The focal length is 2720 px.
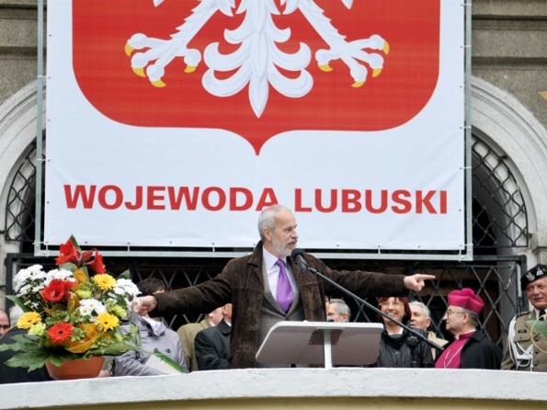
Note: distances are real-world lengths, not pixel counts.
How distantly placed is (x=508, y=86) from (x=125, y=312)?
8082 mm

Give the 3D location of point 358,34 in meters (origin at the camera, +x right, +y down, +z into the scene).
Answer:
(0.63, -1.26, 20.07)

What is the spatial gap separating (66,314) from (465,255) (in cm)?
706

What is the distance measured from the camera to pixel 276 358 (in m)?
12.6

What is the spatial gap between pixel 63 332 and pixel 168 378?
1.50m

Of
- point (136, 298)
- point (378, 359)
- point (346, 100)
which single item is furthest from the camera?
point (346, 100)

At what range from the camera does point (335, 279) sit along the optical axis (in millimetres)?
14379

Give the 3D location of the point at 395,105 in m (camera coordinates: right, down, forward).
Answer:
(0.90, -0.73, 19.93)

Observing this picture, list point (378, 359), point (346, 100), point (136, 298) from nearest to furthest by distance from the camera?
point (136, 298), point (378, 359), point (346, 100)

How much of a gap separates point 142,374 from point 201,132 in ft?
17.7

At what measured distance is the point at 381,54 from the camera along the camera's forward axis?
65.9 ft

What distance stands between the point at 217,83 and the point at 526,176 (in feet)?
8.30

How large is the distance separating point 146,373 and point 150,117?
5.35m

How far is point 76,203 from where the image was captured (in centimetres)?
1924

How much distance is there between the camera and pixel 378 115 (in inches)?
782

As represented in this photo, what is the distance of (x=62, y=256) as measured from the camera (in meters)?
13.6

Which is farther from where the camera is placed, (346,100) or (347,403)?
(346,100)

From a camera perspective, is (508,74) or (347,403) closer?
(347,403)

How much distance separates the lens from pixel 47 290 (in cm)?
1309

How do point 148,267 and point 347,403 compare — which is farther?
point 148,267

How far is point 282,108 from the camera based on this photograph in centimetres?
1983

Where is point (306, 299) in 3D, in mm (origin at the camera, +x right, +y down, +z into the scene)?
(172, 491, 14141)

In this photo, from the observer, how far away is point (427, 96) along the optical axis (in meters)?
20.0
